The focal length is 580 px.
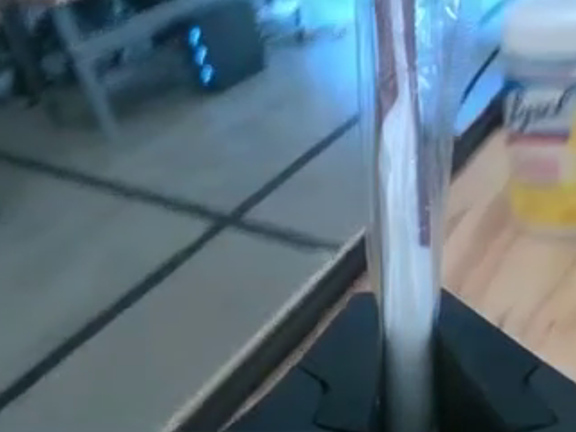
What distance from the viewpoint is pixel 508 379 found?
68mm

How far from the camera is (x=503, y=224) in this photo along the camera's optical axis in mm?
576

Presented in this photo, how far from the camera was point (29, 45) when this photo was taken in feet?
12.398

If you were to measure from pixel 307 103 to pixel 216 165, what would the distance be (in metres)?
0.755

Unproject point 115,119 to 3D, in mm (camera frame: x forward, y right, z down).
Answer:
(3815, -1083, -619)

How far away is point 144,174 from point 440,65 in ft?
9.951

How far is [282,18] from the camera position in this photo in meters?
4.573

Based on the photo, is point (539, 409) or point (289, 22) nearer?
point (539, 409)

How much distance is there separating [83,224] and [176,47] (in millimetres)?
1789

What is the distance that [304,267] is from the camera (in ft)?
6.701

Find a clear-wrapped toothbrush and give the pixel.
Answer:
(404, 147)

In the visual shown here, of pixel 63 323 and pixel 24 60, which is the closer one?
pixel 63 323

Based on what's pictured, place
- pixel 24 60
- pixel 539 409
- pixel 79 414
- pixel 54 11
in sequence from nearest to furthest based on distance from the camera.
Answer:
pixel 539 409, pixel 79 414, pixel 54 11, pixel 24 60

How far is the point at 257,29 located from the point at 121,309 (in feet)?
7.822

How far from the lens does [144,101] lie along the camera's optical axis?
3982 mm

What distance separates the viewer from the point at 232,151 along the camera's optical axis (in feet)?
9.920

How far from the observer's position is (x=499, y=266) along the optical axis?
525 millimetres

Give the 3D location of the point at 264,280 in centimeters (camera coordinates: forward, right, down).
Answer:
(204.1, -7.5, 22.3)
